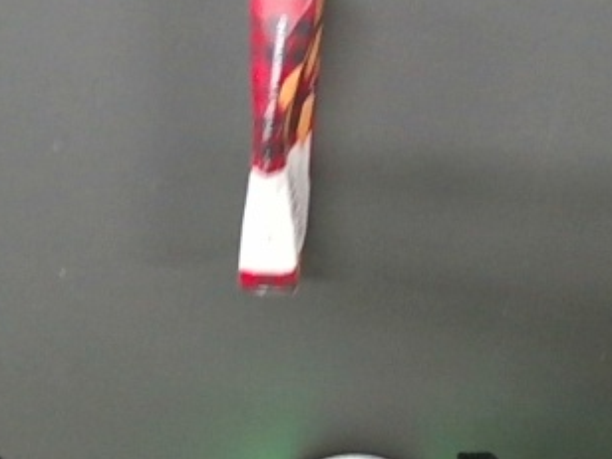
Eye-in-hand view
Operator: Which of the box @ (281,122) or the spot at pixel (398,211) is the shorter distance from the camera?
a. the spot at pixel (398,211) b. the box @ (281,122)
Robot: b
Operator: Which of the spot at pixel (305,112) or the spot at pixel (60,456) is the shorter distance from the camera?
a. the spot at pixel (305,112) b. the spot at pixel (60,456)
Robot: a
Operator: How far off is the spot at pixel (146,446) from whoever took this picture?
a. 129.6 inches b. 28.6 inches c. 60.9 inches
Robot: b
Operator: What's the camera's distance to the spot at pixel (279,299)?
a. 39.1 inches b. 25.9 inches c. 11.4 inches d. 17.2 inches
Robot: b
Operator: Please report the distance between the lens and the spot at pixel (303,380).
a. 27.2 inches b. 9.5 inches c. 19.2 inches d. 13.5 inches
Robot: a
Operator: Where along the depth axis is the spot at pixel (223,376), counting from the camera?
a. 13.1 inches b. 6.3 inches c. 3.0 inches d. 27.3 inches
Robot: d
